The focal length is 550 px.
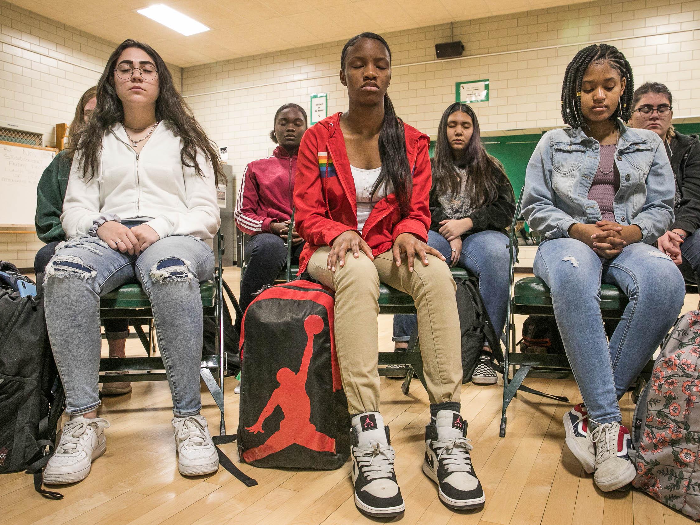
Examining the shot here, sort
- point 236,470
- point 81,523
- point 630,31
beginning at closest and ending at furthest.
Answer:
point 81,523 → point 236,470 → point 630,31

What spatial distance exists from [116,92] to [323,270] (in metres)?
1.11

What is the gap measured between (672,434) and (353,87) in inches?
54.9

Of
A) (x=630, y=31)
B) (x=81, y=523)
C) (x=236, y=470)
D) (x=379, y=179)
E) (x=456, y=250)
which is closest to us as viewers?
(x=81, y=523)

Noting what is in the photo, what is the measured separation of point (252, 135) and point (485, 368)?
26.2 ft

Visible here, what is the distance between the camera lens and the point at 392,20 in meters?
8.00

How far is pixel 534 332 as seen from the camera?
8.10 ft

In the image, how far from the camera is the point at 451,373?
155cm

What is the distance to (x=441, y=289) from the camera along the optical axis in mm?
1596

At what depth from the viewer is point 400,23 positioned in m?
8.09

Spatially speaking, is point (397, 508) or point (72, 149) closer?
point (397, 508)

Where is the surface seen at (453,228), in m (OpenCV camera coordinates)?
(0.49, -0.16, 2.57)

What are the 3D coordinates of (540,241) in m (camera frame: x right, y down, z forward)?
(0.70, -0.08, 2.01)

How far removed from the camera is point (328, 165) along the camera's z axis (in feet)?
6.22

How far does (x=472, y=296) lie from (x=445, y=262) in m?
0.78

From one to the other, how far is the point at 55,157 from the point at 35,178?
6.30m

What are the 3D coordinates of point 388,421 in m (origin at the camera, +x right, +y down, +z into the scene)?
(0.14, 0.58, 2.01)

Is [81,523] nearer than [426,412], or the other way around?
[81,523]

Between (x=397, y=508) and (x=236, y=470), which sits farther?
(x=236, y=470)

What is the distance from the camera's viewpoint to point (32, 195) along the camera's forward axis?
24.6 ft

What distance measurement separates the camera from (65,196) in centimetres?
203

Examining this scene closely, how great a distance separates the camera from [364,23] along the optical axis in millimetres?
8116

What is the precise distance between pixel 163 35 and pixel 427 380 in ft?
27.7
